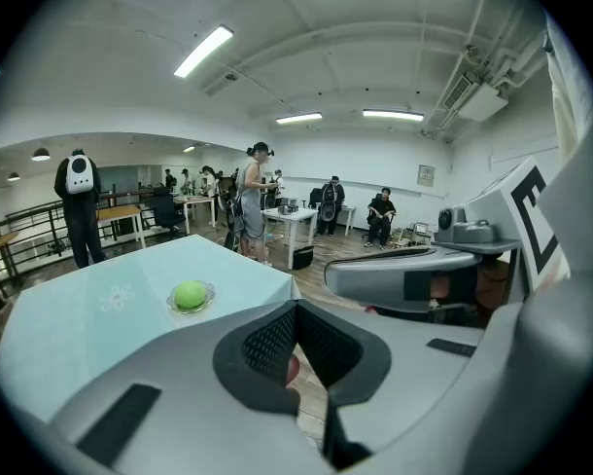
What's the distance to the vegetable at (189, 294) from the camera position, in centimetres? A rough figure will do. 38 cm.
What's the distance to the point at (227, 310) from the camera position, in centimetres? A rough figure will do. 39 cm.
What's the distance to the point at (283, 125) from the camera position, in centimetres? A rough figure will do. 409 cm.
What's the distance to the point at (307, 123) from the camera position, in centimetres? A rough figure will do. 373 cm.
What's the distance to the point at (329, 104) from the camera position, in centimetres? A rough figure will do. 275 cm.
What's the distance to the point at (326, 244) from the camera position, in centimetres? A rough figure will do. 298 cm.
